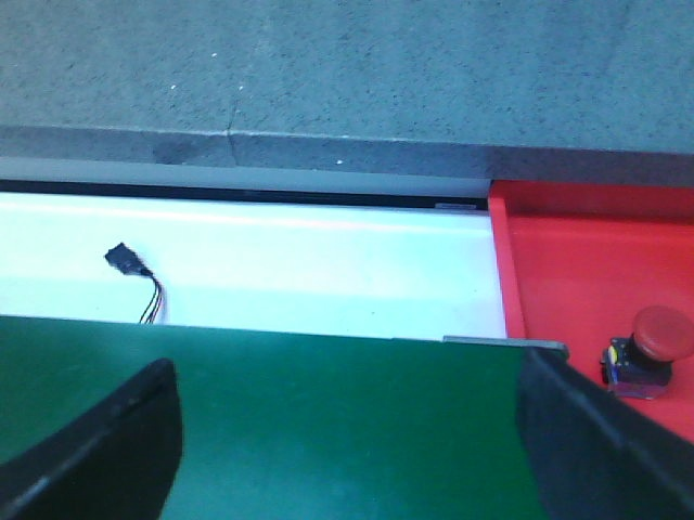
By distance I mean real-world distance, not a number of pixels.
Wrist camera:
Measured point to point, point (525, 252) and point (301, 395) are 9.4 in apart.
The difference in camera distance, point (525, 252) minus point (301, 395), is 5.3 in.
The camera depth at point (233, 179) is 19.5 in.
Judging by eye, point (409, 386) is 12.6 in from the camera.
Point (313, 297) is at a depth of 17.3 in.
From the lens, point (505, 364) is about 12.9 in away.
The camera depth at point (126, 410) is 3.6 in.
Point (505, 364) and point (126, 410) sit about 10.8 in from each other.
